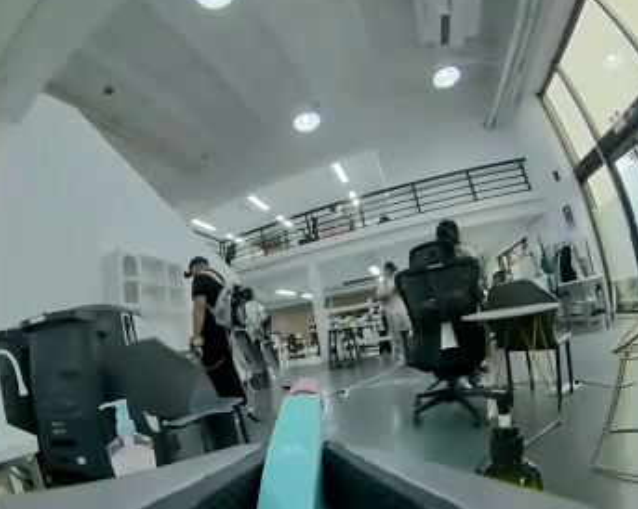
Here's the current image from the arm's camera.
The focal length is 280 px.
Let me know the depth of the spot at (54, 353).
Approximately 3.4 ft.
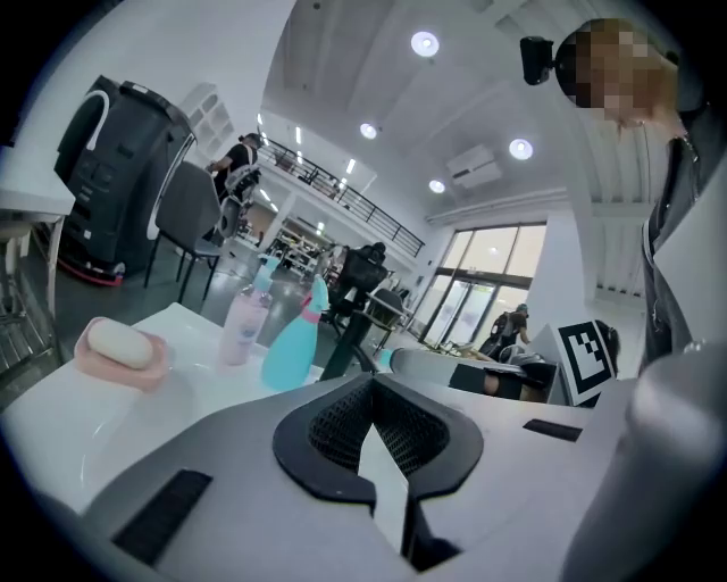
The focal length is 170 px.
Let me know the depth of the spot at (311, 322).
Approximately 0.9 ft.
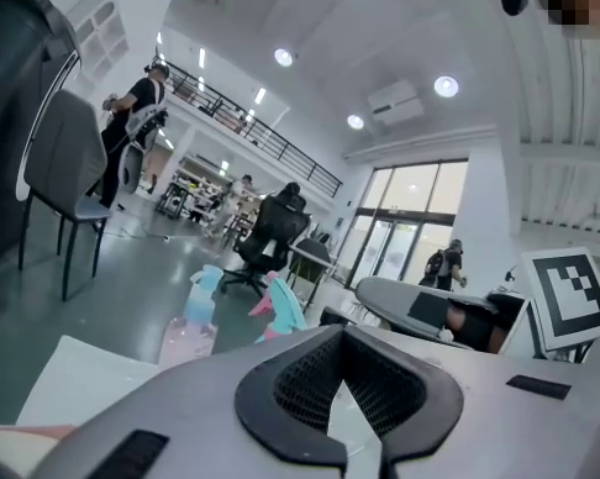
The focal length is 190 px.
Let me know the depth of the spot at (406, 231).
Approximately 14.2 ft.
